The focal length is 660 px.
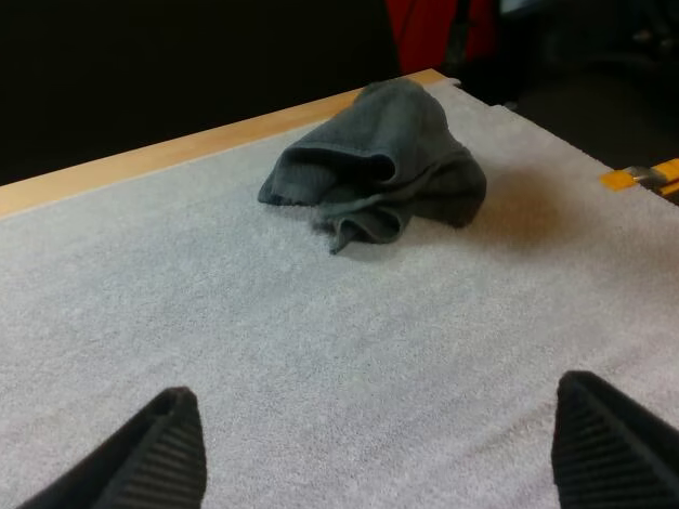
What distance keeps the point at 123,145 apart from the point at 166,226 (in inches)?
9.71

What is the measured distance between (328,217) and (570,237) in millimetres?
235

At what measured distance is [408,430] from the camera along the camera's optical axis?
1.525 ft

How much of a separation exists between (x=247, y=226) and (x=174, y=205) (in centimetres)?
7.9

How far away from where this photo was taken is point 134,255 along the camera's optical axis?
0.593 meters

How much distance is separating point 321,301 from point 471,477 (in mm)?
192

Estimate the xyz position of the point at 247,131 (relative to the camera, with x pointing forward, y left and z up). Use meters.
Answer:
(0.759, 0.105, 0.140)

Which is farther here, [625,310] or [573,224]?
[573,224]

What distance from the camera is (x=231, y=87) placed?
0.915m

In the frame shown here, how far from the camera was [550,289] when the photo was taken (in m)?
0.579

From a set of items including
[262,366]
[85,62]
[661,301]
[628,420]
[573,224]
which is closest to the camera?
[628,420]

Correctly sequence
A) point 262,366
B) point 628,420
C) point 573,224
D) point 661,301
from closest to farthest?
1. point 628,420
2. point 262,366
3. point 661,301
4. point 573,224

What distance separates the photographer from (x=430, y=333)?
53.5 centimetres

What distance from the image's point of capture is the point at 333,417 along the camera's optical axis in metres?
0.471

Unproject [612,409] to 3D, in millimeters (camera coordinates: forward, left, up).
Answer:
(85, -35, -20)

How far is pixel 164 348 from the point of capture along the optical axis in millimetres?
514

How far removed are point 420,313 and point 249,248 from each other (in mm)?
170

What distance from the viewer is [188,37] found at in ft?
2.800

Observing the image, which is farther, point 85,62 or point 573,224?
point 85,62

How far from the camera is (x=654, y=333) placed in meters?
0.545

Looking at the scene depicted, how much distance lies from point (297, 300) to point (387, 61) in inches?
24.18

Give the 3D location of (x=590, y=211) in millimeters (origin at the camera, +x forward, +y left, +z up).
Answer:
(670, -255, 43)

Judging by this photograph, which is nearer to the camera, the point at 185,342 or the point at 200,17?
the point at 185,342
